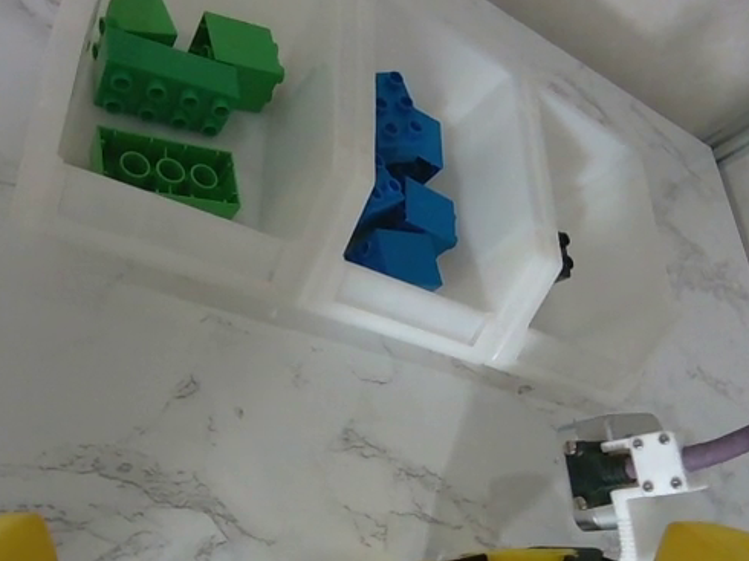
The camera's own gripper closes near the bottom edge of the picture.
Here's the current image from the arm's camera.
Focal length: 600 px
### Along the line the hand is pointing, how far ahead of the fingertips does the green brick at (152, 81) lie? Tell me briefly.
Roughly 23.6 cm.

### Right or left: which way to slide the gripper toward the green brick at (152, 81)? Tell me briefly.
Left for the green brick at (152, 81).

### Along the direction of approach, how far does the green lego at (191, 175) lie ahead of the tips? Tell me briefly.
Something like 21.5 cm.

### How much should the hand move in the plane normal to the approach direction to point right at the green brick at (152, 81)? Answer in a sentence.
It's 9.7 cm left and 5.0 cm up in the gripper's frame.

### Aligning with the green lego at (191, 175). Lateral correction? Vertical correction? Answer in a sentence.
Adjust 7.7 cm left and 1.2 cm up.

